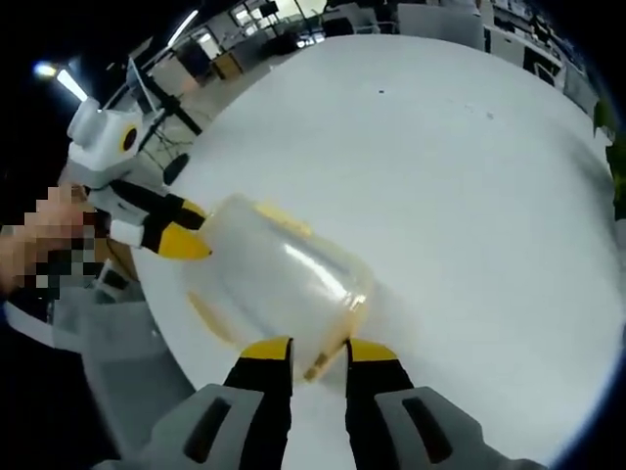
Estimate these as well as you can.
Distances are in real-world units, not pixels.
Prompt: How far is it from the spot at pixel column 199, row 107 over to the spot at pixel column 184, row 290?
Response: approx 169.3 in

Prompt: Work out how far the spot at pixel column 157, row 298 is from the spot at pixel column 303, row 202.
Response: approx 13.0 in

Prompt: Guess how far the spot at pixel column 429, row 109 is from the lens.
Response: Somewhere near 10.2 in.

Prompt: Is the separation between the spot at pixel column 453, row 165 and the camera under 12 in?
Response: Yes.

Prompt: Compute the depth of the spot at pixel column 199, row 107 in camera coordinates.
Response: The camera is 114.9 in from the spot at pixel column 199, row 107.

Prompt: From where this photo was taken, how far away is the spot at pixel column 214, row 188?
Response: Somewhere near 13.7 in.

Prompt: the depth at the spot at pixel column 303, row 202?
Response: The camera is 10.4 in from the spot at pixel column 303, row 202.

